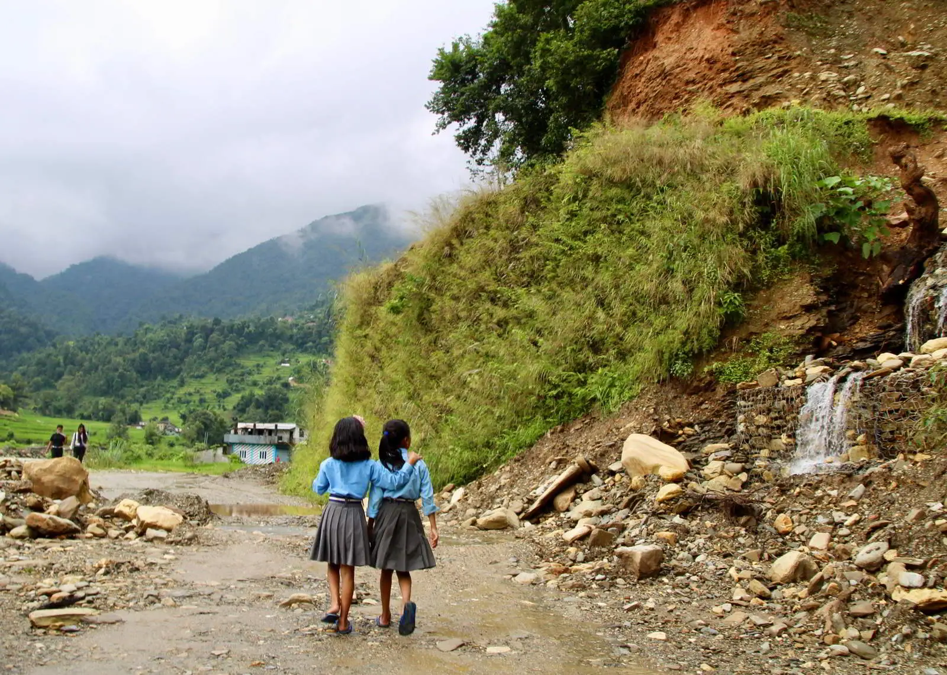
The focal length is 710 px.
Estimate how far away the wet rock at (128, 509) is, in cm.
835.9
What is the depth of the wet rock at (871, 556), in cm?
505.1
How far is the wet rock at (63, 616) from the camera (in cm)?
414.1
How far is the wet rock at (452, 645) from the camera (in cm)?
417.2
